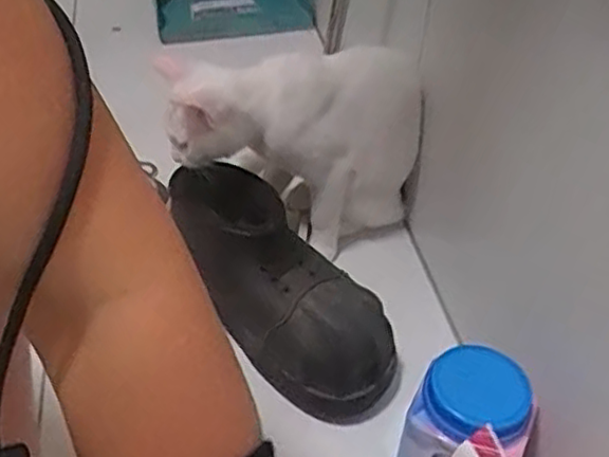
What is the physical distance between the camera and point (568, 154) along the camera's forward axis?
2.091 ft

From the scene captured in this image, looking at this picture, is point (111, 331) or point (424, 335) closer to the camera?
point (111, 331)

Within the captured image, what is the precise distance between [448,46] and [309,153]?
190 mm

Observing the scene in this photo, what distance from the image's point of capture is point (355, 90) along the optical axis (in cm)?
70.3

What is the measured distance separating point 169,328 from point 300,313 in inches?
14.42

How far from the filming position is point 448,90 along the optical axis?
30.21 inches

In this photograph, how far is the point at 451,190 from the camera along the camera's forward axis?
0.877 meters

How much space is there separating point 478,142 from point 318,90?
22.8cm

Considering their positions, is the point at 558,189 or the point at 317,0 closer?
the point at 558,189

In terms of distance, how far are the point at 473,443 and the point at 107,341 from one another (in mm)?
240

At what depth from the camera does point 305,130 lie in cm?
63.9

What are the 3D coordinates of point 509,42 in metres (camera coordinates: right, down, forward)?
(0.173, -0.157, 0.621)

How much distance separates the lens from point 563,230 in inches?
27.61

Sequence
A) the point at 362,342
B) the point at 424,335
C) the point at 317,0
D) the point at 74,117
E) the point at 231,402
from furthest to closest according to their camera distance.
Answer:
the point at 317,0, the point at 424,335, the point at 362,342, the point at 231,402, the point at 74,117

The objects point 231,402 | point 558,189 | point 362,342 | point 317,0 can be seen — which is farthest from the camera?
point 317,0

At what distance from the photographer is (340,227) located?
0.750 metres

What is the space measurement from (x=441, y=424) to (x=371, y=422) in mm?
148

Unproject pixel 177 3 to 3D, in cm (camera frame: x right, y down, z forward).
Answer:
(-19.3, -34.1, 109.0)

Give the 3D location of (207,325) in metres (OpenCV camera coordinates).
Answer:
(-0.036, 0.036, 0.268)

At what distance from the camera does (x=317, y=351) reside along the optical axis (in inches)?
23.94

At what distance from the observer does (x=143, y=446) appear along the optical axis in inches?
9.79

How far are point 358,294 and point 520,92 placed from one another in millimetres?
231

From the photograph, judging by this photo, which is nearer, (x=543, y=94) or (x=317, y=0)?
(x=543, y=94)
